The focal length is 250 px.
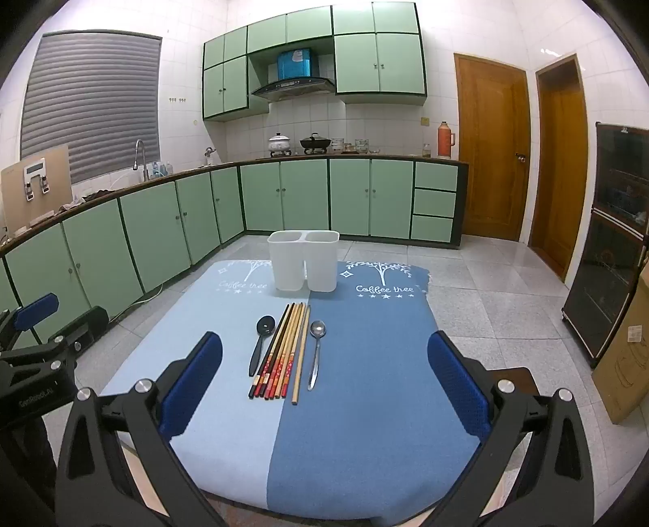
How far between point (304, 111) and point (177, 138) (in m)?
1.392

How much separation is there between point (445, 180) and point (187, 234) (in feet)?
6.983

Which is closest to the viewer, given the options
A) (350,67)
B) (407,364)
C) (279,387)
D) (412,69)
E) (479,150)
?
(279,387)

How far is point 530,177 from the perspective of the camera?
190.7 centimetres

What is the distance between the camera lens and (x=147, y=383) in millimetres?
60

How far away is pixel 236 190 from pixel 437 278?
2.015 metres

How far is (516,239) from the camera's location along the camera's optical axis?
227.2 cm

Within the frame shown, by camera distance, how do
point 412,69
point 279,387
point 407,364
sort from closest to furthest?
1. point 279,387
2. point 407,364
3. point 412,69

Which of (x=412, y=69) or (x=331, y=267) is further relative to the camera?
(x=412, y=69)

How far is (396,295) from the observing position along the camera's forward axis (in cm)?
53.8

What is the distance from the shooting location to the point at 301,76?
1.793 metres

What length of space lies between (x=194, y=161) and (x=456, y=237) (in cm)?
275.9

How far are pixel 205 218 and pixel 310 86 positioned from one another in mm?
1554

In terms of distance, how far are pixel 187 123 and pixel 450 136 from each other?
262.1cm

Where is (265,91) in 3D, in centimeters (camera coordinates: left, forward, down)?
(59.7, 194.6, -169.7)

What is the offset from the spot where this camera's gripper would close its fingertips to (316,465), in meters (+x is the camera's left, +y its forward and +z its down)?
(0.012, 0.086, 0.193)

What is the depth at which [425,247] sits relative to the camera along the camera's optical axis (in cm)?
210.9

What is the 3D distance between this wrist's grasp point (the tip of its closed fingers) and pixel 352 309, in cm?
37.7

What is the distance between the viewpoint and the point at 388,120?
2172 mm

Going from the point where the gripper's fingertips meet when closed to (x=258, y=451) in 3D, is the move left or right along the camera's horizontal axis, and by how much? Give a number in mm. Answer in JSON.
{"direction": "left", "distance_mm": 83}

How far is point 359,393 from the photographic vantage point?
1.032ft

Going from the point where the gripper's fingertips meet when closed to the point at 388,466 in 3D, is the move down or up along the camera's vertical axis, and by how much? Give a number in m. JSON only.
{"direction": "down", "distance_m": 0.194}

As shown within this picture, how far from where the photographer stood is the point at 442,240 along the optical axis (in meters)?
2.038

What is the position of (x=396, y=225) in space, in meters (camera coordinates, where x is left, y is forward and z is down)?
(-0.622, 2.112, -0.347)

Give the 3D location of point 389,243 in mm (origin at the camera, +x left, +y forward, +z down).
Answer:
(-575, 2203, -196)

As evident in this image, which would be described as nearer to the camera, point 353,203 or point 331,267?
point 331,267
